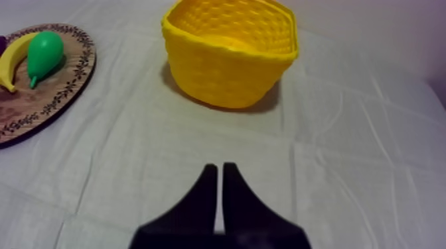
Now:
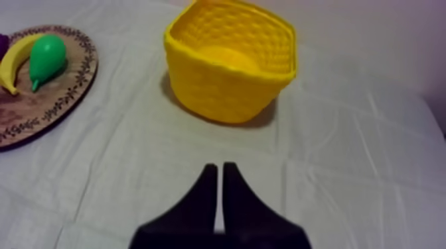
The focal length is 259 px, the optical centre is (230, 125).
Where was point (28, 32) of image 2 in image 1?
[25, 32]
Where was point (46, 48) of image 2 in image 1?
[43, 44]
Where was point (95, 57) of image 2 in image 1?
[93, 51]
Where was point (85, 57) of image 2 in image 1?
[84, 52]
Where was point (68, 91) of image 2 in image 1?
[66, 85]
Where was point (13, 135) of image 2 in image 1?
[12, 131]
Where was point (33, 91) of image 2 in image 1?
[31, 88]
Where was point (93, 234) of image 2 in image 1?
[95, 226]
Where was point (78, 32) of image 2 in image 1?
[75, 28]
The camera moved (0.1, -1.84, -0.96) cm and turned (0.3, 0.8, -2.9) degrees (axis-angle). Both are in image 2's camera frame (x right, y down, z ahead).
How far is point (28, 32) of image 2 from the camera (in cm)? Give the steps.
In image 1: (25, 32)
Lens distortion: too large to triangulate
Depth by eye: about 38.7 cm
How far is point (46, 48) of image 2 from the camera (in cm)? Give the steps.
In image 1: (43, 44)
Lens distortion: too large to triangulate
Depth by eye: about 31.0 cm
